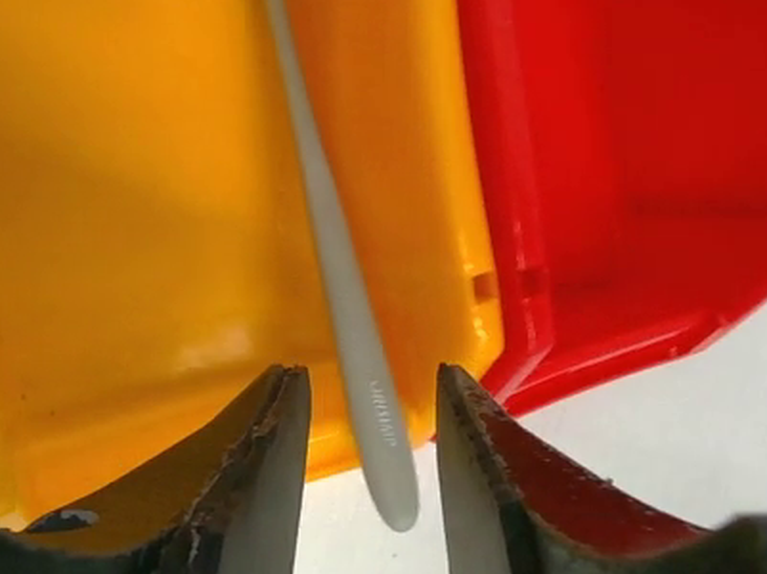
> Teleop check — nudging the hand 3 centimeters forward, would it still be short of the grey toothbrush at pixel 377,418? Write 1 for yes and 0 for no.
0
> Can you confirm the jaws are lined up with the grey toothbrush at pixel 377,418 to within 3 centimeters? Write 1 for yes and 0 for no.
0
